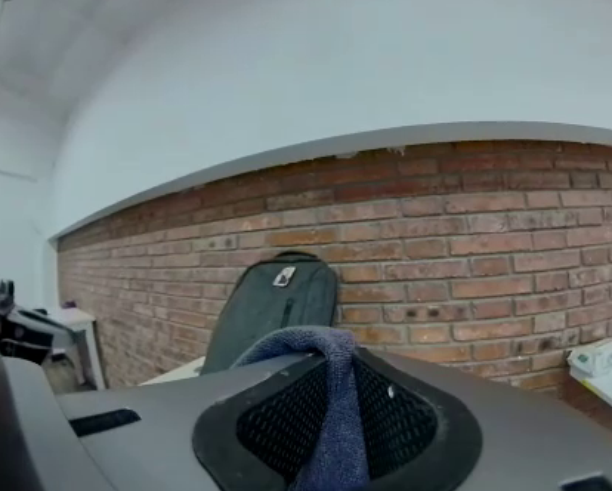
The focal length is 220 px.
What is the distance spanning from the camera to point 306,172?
68.9cm

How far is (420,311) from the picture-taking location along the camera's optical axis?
0.53m

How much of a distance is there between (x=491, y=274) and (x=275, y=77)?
82.9 centimetres

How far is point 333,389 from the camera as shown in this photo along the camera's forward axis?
9.4 centimetres

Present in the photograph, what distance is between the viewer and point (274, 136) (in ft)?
1.88

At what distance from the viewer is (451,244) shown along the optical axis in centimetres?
50.8

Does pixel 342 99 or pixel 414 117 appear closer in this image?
pixel 414 117

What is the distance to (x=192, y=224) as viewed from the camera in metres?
0.89

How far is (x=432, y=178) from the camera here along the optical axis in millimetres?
535

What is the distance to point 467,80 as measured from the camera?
0.37 meters

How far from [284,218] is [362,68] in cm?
48.6

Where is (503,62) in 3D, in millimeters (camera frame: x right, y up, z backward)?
(476, 468, -329)

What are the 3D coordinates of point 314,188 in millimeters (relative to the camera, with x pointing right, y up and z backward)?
(23, 175, -676)

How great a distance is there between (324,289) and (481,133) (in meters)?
0.55

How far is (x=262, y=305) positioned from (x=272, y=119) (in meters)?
0.49

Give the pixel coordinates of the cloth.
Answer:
[334,442]

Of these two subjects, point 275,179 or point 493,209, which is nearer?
point 493,209

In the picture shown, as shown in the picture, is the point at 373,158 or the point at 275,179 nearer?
the point at 373,158
